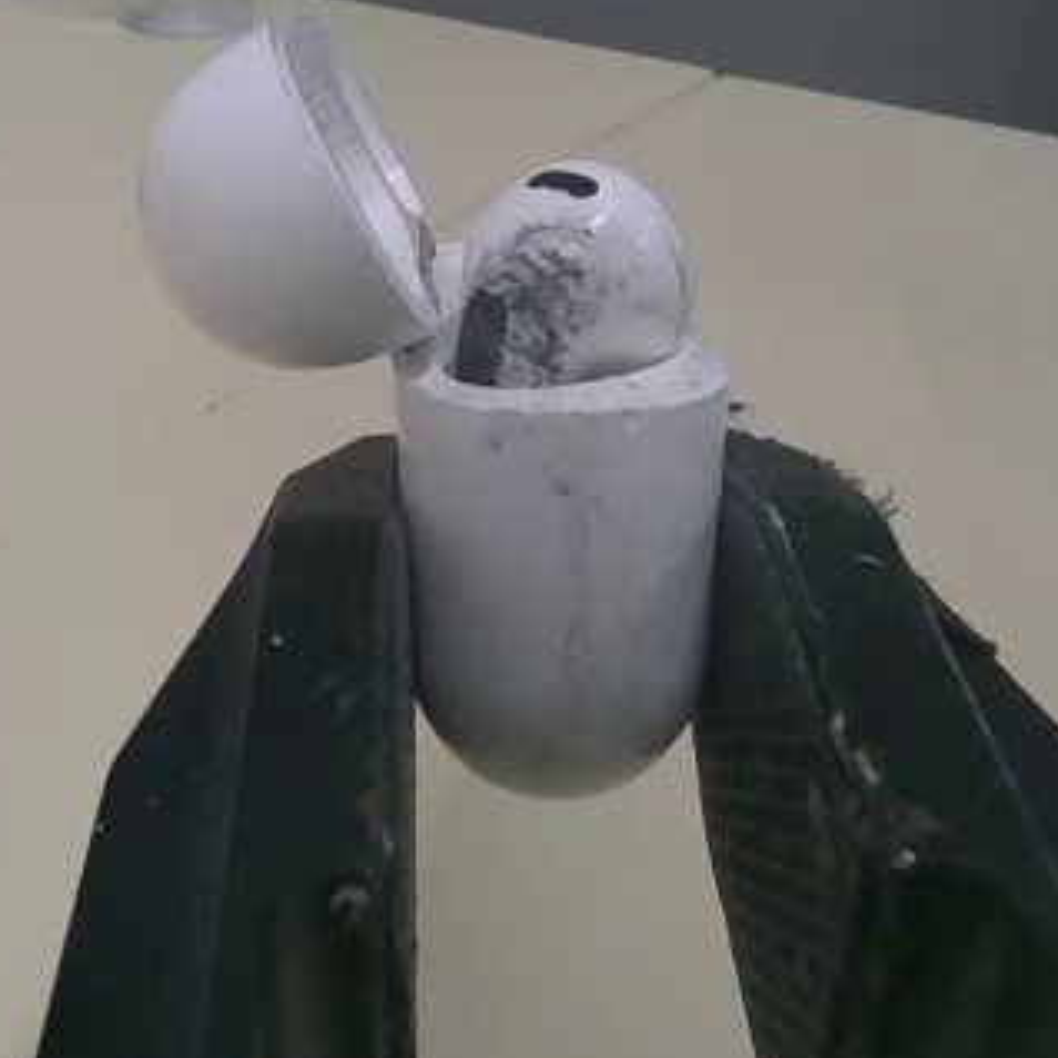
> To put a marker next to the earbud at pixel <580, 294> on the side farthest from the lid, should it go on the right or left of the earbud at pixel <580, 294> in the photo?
Right.
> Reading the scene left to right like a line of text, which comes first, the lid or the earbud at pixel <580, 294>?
The lid.
